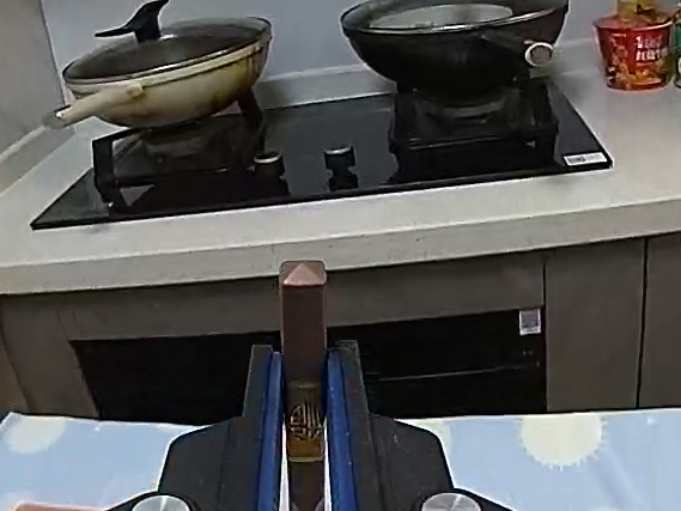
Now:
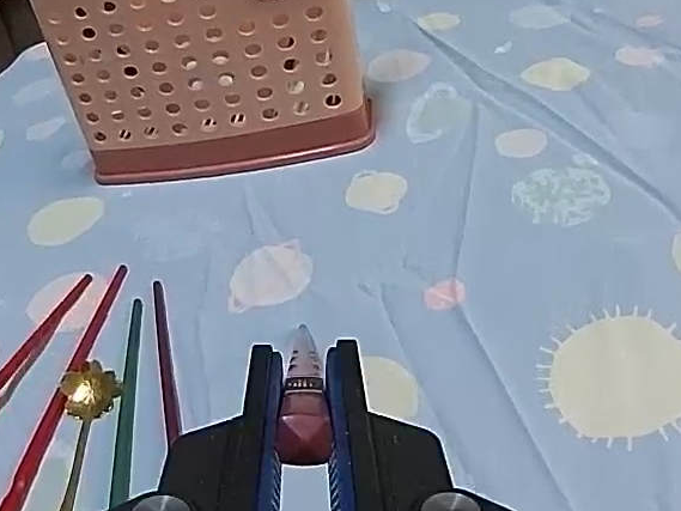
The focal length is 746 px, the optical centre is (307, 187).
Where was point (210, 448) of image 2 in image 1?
on the gripper
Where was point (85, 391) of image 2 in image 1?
out of view
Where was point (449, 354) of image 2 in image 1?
out of view
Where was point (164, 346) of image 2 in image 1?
out of view
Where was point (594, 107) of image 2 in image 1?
out of view
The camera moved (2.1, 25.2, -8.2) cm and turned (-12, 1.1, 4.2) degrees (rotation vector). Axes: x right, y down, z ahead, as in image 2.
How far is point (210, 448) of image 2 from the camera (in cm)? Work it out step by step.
In image 1: it moves with the camera, so can't triangulate
Depth by eye ≈ 9.4 cm
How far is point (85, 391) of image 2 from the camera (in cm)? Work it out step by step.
In image 1: out of view, so can't triangulate
Depth by eye ≈ 31.1 cm
